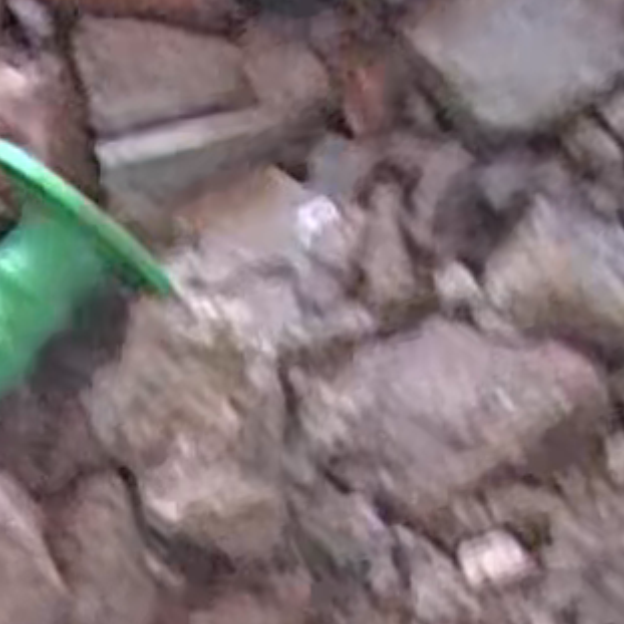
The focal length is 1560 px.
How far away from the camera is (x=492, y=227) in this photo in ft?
1.754

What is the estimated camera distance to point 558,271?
0.514m

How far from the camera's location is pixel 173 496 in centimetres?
44.9

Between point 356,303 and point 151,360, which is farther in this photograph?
point 356,303

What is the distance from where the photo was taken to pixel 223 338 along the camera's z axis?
1.531 ft

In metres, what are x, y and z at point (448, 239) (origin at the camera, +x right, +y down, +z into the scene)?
(0.046, -0.025, 0.532)

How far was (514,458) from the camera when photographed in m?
0.481

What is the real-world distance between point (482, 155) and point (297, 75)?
0.239ft

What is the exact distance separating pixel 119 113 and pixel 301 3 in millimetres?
78

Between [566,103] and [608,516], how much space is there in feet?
0.490

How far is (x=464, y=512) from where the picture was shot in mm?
478

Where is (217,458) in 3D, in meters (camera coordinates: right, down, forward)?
(-0.028, 0.043, 0.460)

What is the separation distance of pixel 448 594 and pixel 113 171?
18.5 cm

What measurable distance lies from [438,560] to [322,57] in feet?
0.616

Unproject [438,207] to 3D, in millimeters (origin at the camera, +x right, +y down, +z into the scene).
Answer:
(43, -36, 534)

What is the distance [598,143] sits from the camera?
0.539m

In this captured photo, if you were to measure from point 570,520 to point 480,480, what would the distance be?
0.029 metres

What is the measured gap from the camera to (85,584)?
0.473 meters

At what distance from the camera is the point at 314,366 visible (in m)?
0.512
